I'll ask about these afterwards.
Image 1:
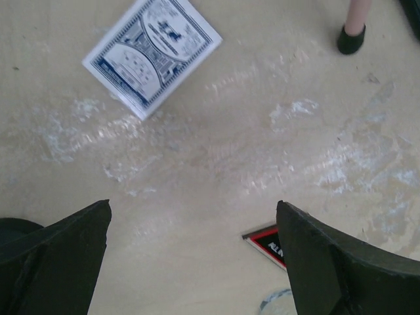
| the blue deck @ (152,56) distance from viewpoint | 218 millimetres |
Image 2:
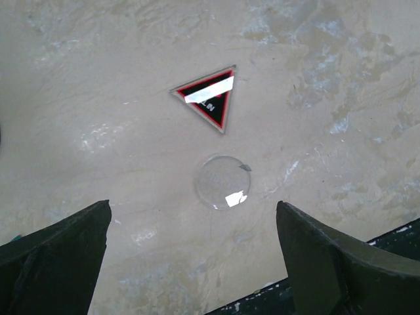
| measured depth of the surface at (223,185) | 300 millimetres |
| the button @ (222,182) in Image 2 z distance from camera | 299 millimetres |
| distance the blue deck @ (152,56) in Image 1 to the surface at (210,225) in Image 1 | 164 millimetres |
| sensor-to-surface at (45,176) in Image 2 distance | 284 millimetres |
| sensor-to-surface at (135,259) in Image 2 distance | 305 millimetres |
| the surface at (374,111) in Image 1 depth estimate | 262 millimetres |
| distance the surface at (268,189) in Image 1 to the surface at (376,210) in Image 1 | 119 millimetres |
